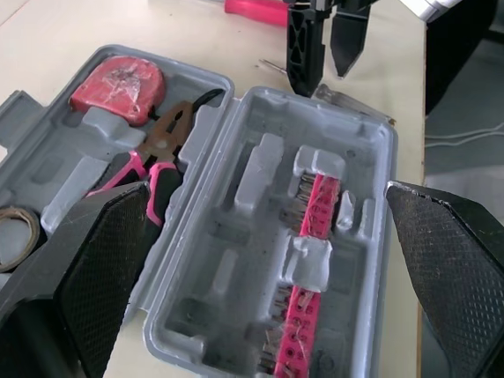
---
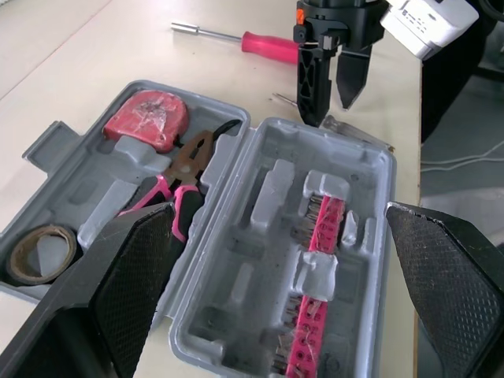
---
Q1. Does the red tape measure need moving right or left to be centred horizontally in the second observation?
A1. Right.

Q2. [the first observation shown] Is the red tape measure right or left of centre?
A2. Left.

